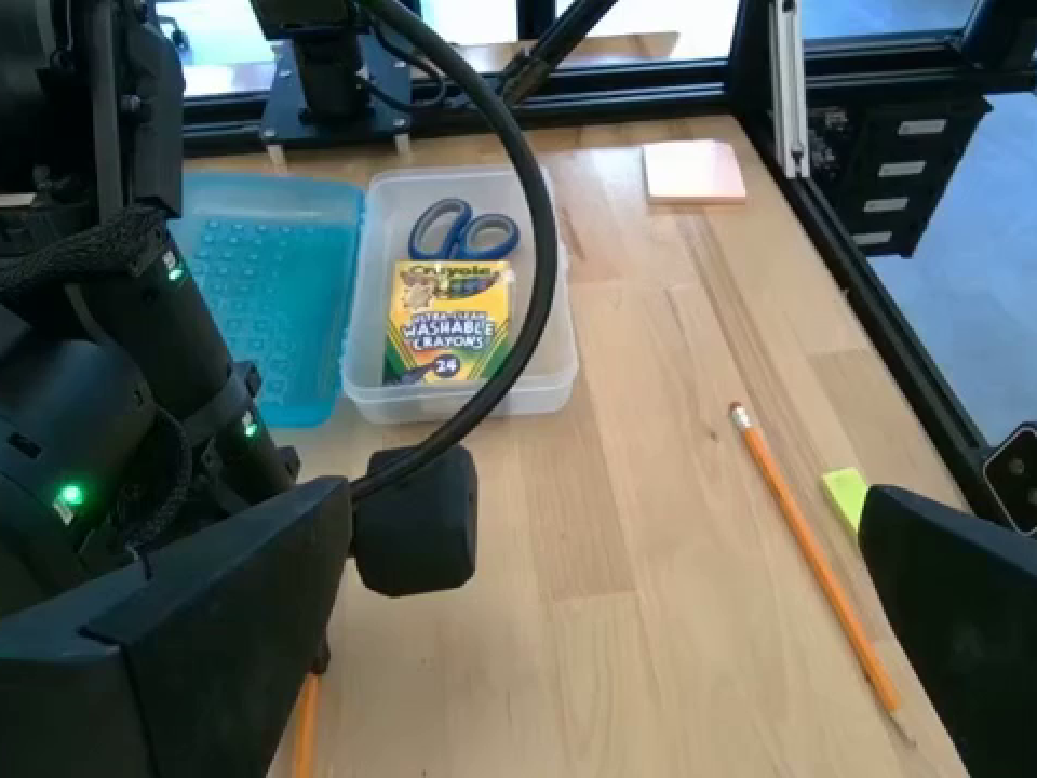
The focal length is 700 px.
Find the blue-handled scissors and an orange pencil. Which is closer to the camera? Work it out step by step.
Blue-handled scissors: at (454, 234), depth ≈ 50.6 cm
Orange pencil: at (880, 681), depth ≈ 30.9 cm
Comparison: 30.9 < 50.6
Closer to the camera: orange pencil
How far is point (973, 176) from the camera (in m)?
2.001
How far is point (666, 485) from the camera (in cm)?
38.1
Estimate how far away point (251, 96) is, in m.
0.624
